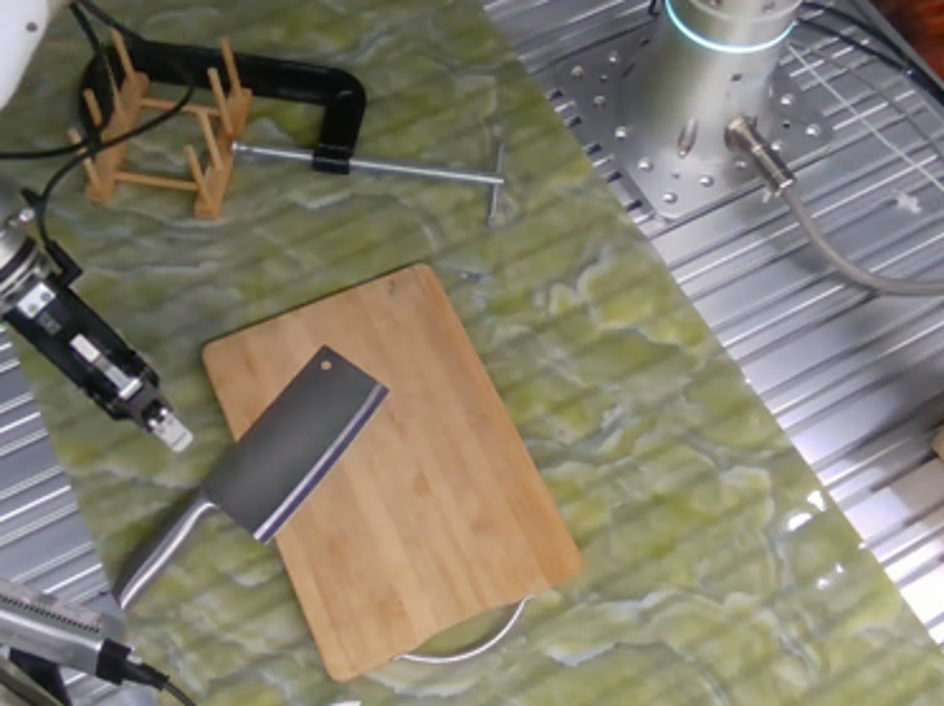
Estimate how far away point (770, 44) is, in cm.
108.6
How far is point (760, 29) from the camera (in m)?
1.057
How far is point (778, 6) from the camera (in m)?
1.036
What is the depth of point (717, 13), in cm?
104.6
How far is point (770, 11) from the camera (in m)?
1.038
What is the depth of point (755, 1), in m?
1.023
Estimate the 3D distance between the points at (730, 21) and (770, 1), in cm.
3.9
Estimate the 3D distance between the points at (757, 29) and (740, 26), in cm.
1.8
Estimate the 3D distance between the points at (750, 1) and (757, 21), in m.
0.029
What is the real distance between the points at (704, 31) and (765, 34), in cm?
5.5
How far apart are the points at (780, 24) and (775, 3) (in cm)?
4.1
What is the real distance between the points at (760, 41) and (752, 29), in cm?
2.4
